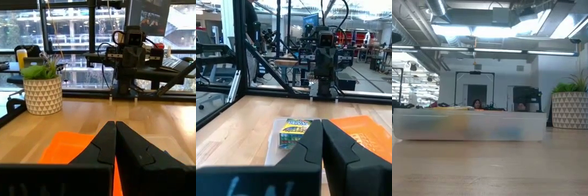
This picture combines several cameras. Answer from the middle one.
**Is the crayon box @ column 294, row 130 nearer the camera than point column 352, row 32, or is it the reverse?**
the crayon box @ column 294, row 130

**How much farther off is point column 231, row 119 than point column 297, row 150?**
0.51 m

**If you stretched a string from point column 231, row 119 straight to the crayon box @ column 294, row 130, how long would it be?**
0.26 m

